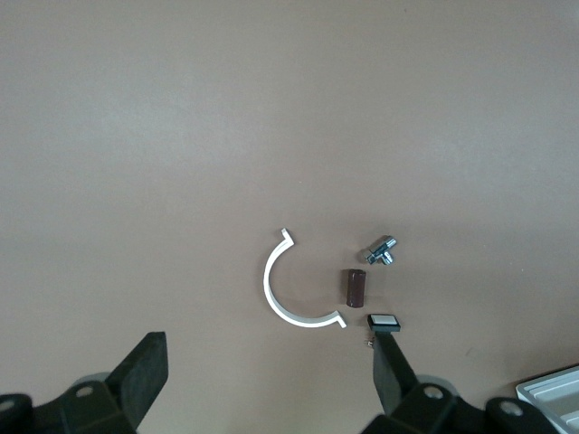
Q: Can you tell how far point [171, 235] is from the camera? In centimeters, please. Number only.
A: 59.6
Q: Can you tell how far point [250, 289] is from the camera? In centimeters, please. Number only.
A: 61.4
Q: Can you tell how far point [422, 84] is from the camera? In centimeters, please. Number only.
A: 57.2
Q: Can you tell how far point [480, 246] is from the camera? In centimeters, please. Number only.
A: 61.6
